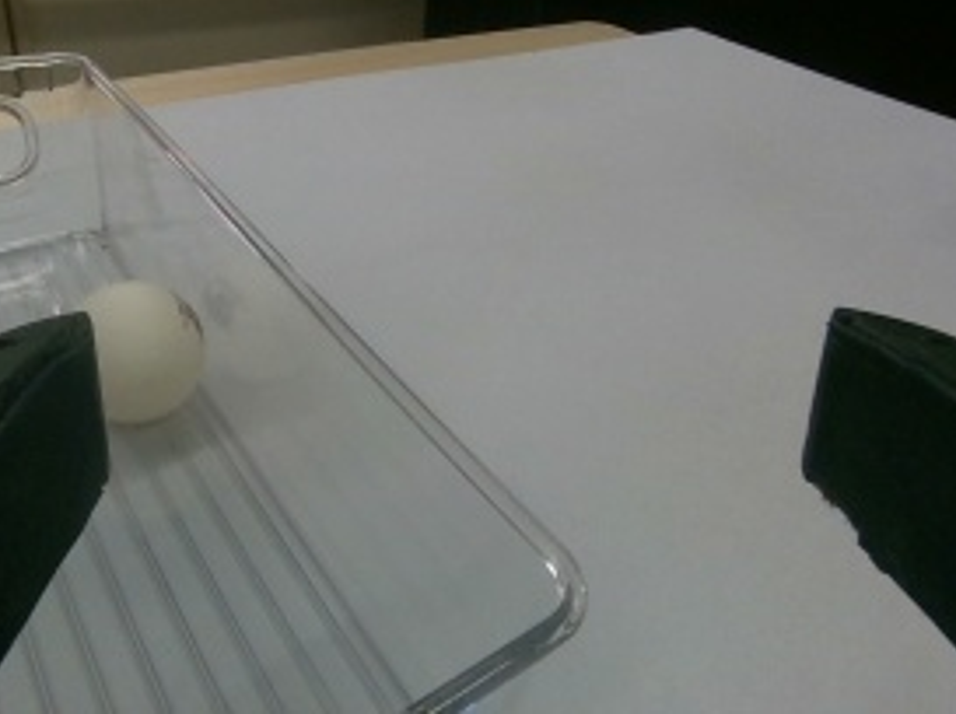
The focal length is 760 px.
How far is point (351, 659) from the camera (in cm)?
17.4
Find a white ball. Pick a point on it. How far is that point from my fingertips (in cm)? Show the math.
Where the fingertips would meet: pixel (443, 345), depth ≈ 11.4 cm
White ball: pixel (148, 351), depth ≈ 20.8 cm
Forward = object depth − fingertip depth = 20.8 − 11.4 = 9.4 cm
Right of the fingertips ≈ -7.2 cm
Down from the fingertips ≈ 0.8 cm
Total distance = √(forward² + right² + down²) = √(9.4² + (-7.2)² + 0.8²) = 11.9 cm
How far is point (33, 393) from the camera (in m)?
0.067
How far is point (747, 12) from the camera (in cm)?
107.1
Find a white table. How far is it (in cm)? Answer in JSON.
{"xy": [614, 225], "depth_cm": 35.7}
